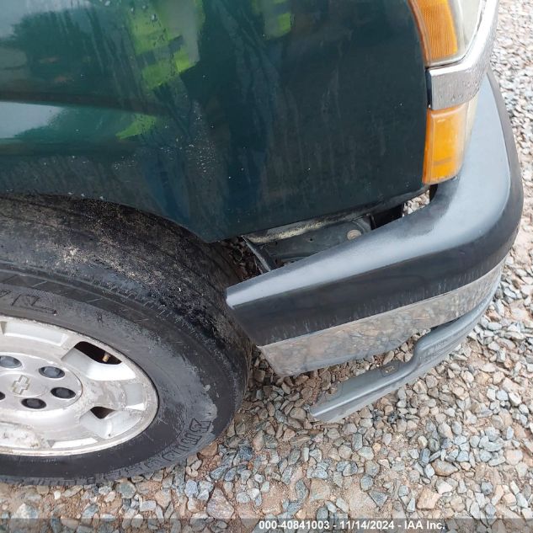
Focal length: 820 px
**Question:** Work out how far the wheel spoke @ (97, 367) is from the damaged bumper end @ (397, 276).
**Answer:** Best guess: 0.6 meters.

**Question:** i need the depth for the amber turn signal lens @ (445, 143)
**Answer:** Approximately 1.3 meters.

**Question:** How far does the damaged bumper end lie from the point of view of this shot?
**Answer:** Looks like 1.3 meters.

**Question:** Who's closer to the camera, point (146, 231) or point (378, 11)?
**Answer:** It's point (378, 11).

**Question:** Estimate the distance from the camera to point (151, 397).
**Answer:** The camera is 1.5 meters from point (151, 397).

**Question:** Depth reading at the wheel spoke @ (97, 367)?
**Answer:** 1.5 meters.

**Question:** From this vantage point, how far off is point (473, 210)?
**Answer:** 1.4 meters from the camera.

